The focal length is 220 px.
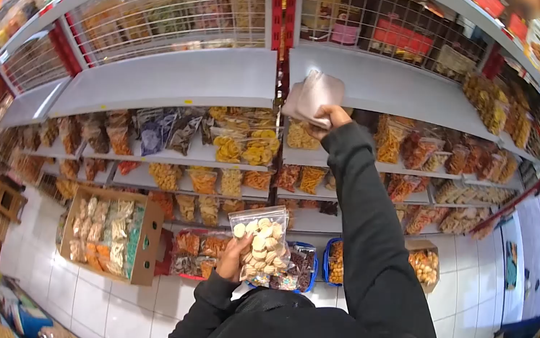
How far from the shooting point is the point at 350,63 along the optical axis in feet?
2.36

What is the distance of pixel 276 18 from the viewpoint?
57.2cm

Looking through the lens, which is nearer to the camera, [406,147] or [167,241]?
[406,147]

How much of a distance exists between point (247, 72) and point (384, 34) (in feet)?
1.73

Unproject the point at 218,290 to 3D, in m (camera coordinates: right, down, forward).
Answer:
(-0.097, 0.239, 0.382)

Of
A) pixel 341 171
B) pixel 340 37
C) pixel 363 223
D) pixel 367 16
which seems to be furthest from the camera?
pixel 340 37

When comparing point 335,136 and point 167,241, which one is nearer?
point 335,136

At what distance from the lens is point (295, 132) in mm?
782

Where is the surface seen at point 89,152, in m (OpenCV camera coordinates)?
(-0.844, -0.082, 0.791)

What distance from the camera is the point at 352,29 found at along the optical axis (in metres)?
0.64

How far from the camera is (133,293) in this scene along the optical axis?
1.21m

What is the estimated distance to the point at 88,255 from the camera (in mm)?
793

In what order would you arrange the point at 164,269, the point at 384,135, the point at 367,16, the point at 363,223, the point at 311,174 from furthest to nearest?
the point at 164,269 > the point at 311,174 > the point at 384,135 > the point at 367,16 > the point at 363,223

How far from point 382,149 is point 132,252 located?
1.15m

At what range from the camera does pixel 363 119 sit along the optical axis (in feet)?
2.82

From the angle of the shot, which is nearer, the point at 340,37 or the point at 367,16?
the point at 367,16

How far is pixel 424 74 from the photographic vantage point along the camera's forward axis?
2.307 feet

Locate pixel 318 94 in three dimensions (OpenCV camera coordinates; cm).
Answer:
(11.5, -17.5, 49.9)

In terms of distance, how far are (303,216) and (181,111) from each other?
39.54 inches

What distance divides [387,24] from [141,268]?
53.39 inches

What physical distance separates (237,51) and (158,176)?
67.3cm

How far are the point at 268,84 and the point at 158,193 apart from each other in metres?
1.08

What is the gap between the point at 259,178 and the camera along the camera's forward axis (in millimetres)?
1020
